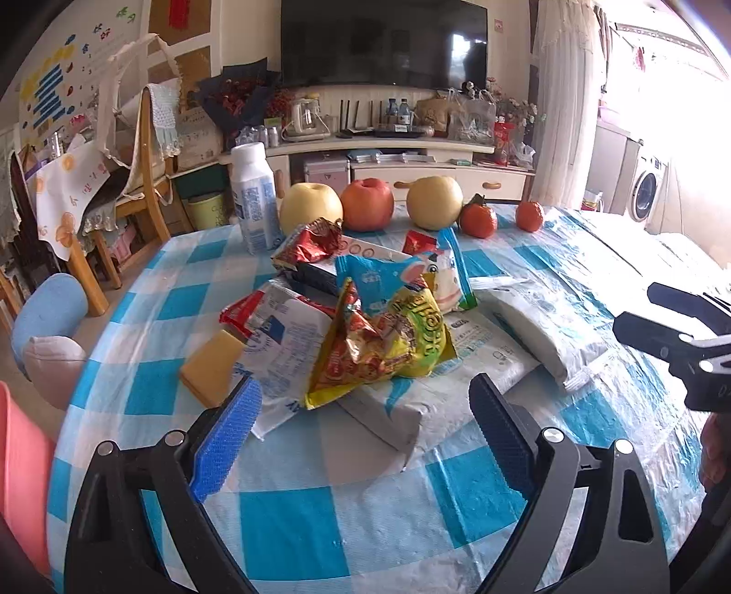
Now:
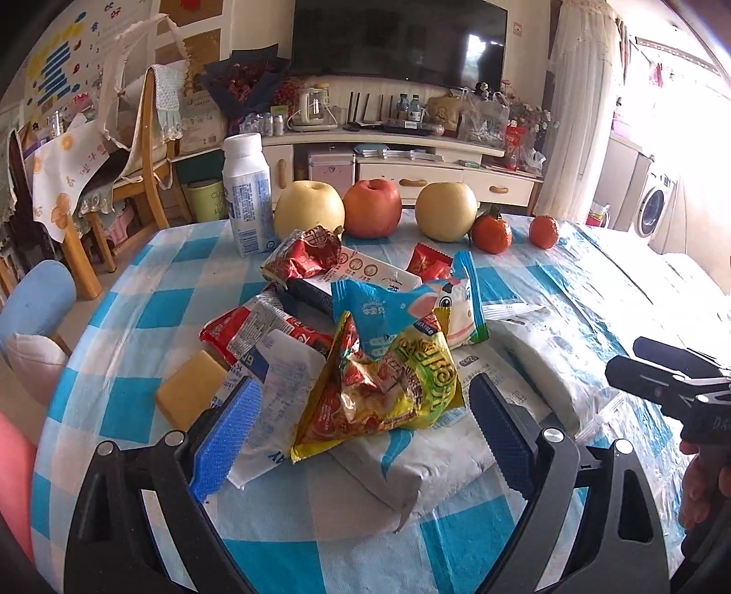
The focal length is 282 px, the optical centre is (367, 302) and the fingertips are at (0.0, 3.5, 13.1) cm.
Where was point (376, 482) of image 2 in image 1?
[382, 424]
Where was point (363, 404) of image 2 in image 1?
[366, 347]
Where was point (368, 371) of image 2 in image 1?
[369, 322]
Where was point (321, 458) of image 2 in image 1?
[332, 408]
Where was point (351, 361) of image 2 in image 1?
[354, 312]
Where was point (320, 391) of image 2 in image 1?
[329, 344]
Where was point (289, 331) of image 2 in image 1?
[300, 305]
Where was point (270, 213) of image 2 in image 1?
[276, 213]
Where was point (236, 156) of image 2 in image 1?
[243, 163]
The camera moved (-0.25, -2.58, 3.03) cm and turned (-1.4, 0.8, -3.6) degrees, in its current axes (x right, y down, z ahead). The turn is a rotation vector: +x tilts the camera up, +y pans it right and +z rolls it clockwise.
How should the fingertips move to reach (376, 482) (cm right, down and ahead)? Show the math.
Match in image 1: (382, 424)
Lens distortion: too large to triangulate
Estimated depth ≈ 12.6 cm
Right of the camera ≈ 0.5 cm
Down from the camera ≈ 9.4 cm
From the fingertips = (right, down, depth) - fingertips = (0.5, 9.4, 12.6) - (0.0, 3.5, 13.1) = (0.5, 5.9, -0.5) cm
Would closing now pinch that exact spot? no
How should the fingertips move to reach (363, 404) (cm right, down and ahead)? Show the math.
Match in image 1: (366, 347)
Lens distortion: small
Without the rotation = (366, 347) rotated by (1.4, -0.8, 3.6) degrees = (359, 340)
Parallax in y = 340 - 404 = -64 px
Pixels from centre = 340 - 302 = 38 px
Depth = (focal length × move down - pixels from centre × move ahead) / parallax = (282 × (-2.58) - 38 × 3.03) / (-64) = (-727.56 - 115.14) / (-64) = -842.7 / (-64) = 13.2 cm
Right of the camera ≈ -0.2 cm
Down from the camera ≈ 5.0 cm
From the fingertips = (right, down, depth) - fingertips = (-0.2, 5.0, 13.2) - (0.0, 3.5, 13.1) = (-0.2, 1.5, 0.1) cm
Would closing now pinch that exact spot? maybe
